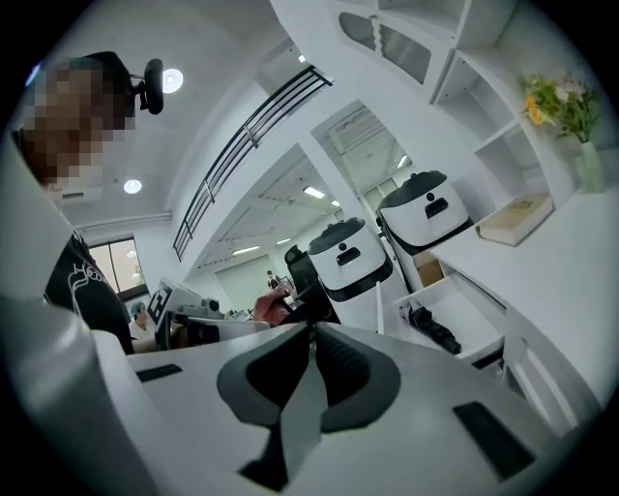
Query: How far away from the viewer does the surface at (242, 330) sit? Tell me briefly.
Result: About 0.4 ft from the camera.
Query: Along the viewing direction, how far away is the surface at (263, 142)? Tell me briefly.
Result: About 6.3 ft from the camera.
Query: the surface at (412, 296) vs the surface at (250, 212), which is further away
Answer in a sentence.
Result: The surface at (250, 212) is more distant.
